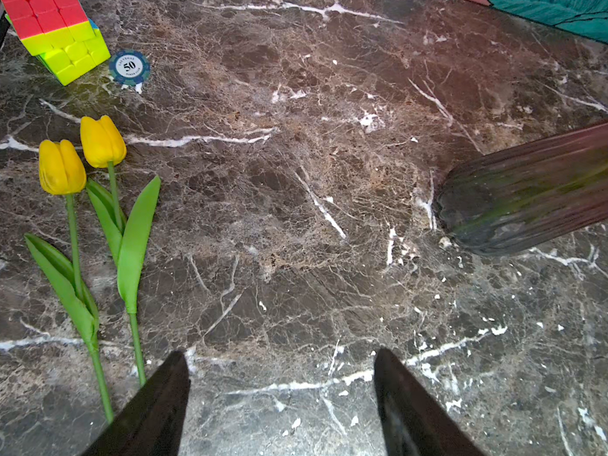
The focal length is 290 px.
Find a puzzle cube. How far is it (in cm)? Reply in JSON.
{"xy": [57, 33], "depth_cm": 25.2}
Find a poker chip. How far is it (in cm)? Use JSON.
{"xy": [127, 66], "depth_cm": 31.2}
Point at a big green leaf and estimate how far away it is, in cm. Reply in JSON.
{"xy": [80, 307], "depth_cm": 23.1}
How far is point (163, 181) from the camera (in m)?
0.29
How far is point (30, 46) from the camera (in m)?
0.25
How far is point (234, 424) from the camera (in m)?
0.25
